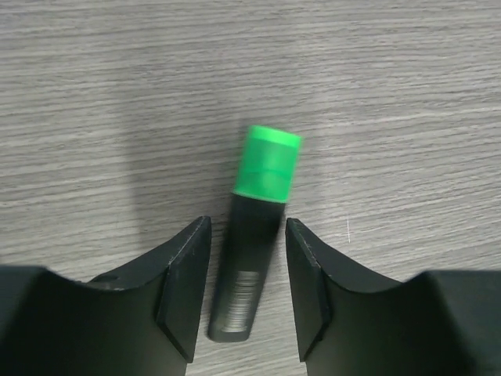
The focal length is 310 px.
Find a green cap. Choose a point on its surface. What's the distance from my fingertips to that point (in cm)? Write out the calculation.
Where the fingertips would meet: pixel (245, 224), depth ≈ 14.9 cm
Green cap: pixel (268, 160), depth ≈ 13.0 cm
Forward = object depth - fingertip depth = 13.0 - 14.9 = -1.9 cm
Right of the fingertips ≈ 1.0 cm
Down from the fingertips ≈ -2.9 cm
Distance = √(forward² + right² + down²) = √((-1.9)² + 1.0² + (-2.9)²) = 3.6 cm
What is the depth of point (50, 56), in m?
0.134
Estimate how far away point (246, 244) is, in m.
0.137
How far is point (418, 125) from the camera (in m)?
0.169
